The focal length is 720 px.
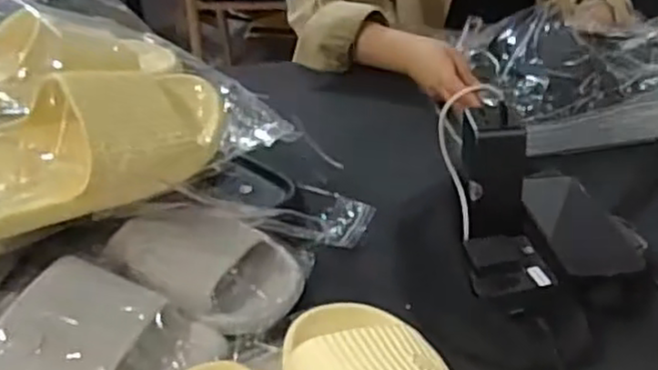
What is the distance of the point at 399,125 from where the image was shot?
1106 millimetres

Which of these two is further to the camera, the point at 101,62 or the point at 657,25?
the point at 657,25

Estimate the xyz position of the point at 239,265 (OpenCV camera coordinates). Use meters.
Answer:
(-0.074, 0.071, 0.656)

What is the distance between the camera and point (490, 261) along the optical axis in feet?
1.955

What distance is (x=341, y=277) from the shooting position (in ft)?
2.216

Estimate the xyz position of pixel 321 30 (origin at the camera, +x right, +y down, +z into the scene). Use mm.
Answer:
(-4, -218, 1044)

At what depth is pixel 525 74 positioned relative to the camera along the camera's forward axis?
34.81 inches

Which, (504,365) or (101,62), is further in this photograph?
(101,62)

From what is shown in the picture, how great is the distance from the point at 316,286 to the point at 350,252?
6.3 cm

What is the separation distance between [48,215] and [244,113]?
19.1cm

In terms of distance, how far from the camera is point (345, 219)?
0.722 metres

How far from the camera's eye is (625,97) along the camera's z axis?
33.41 inches

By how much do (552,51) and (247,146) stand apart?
1.444ft

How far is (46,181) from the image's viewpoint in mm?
594

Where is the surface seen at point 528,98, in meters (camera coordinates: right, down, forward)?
(0.244, -0.106, 0.851)

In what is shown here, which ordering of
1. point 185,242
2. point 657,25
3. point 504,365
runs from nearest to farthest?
point 504,365 → point 185,242 → point 657,25

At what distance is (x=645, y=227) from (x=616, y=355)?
238mm

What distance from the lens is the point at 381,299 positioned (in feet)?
2.099

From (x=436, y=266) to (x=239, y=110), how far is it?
0.232 meters

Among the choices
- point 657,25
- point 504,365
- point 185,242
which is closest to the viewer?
point 504,365

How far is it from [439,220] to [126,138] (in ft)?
0.878

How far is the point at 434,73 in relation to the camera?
3.026ft
